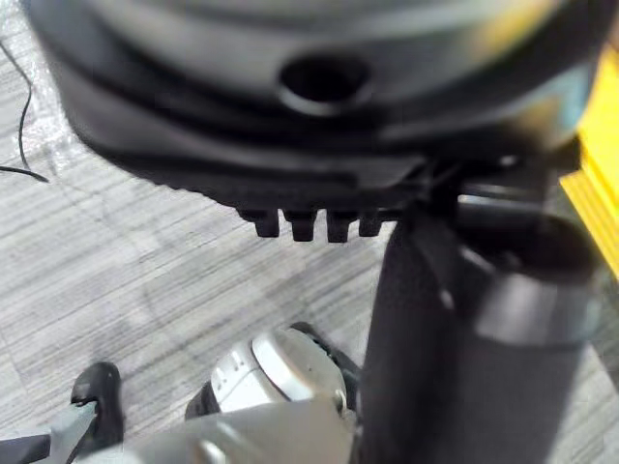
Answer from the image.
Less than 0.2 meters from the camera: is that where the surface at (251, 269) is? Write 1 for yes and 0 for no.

0

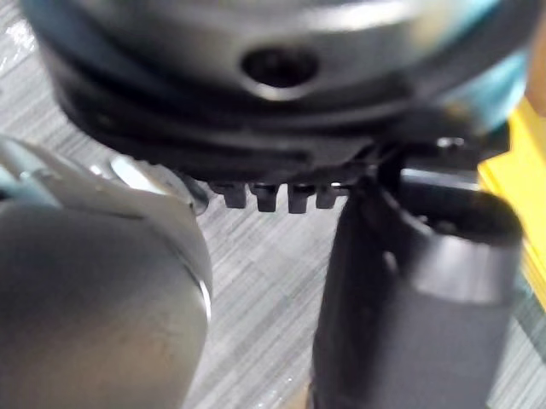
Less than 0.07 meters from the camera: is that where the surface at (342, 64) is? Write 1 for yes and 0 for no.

1

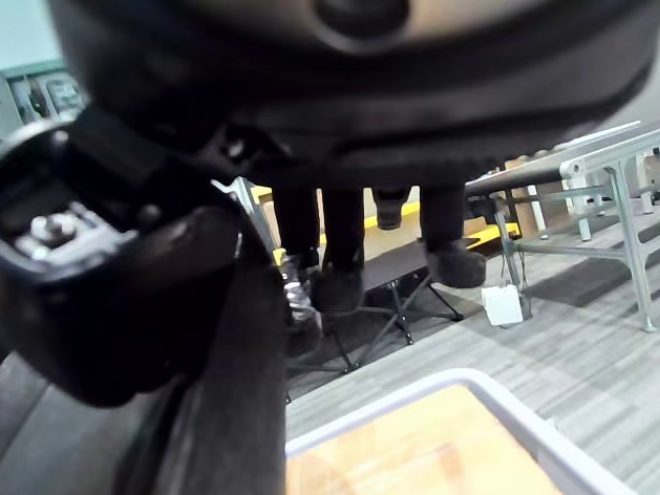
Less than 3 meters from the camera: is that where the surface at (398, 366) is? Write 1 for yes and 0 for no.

1

